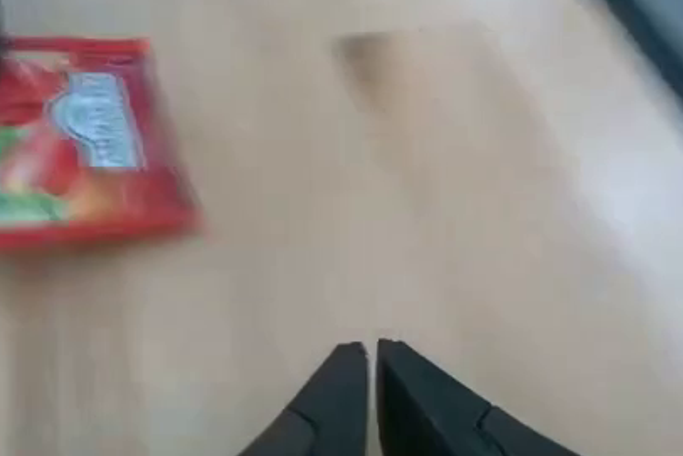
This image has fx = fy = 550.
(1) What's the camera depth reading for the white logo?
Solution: Approx. 13.9 centimetres
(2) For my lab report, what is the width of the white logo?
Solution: Approx. 1.7 centimetres
